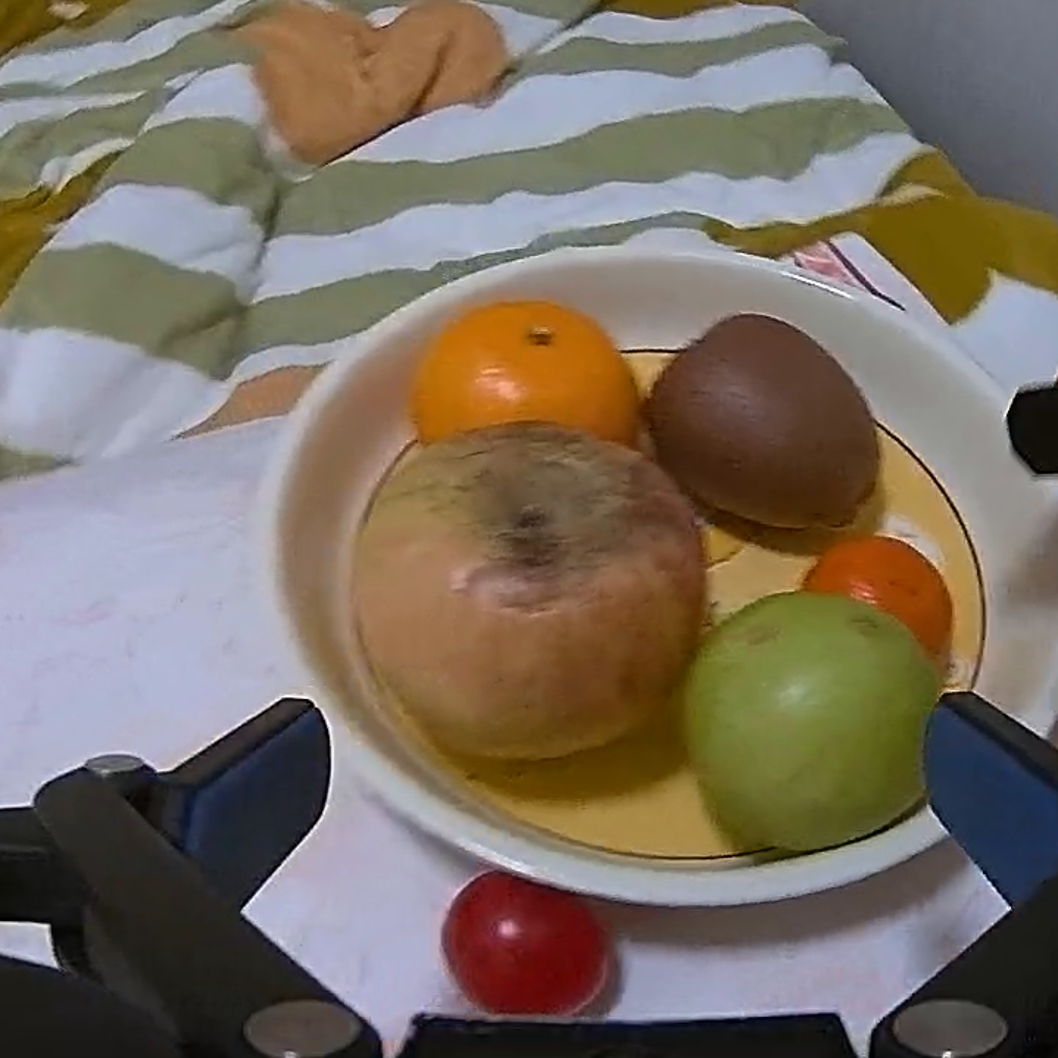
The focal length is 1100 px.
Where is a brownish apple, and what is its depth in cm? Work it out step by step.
Location: (527, 565)
Opposite edges: (353, 591), (705, 591)
Size in pixels = 705 − 353 = 352 px
Actual size ≈ 6.9 cm
Distance = focal length × actual size / size in pixels = 1100 × 6.9 / 352 = 21.6 cm
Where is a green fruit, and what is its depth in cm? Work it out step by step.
Location: (814, 698)
Opposite edges: (789, 851), (825, 595)
Size in pixels = √((825 − 789)² + (851 − 595)²) = 259 px
Actual size ≈ 5.0 cm
Distance = focal length × actual size / size in pixels = 1100 × 5.0 / 259 = 21.2 cm
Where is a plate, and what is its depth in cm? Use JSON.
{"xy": [617, 824], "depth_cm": 23.0}
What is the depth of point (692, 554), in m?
0.217
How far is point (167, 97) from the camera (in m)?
0.765
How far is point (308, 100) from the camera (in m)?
0.753
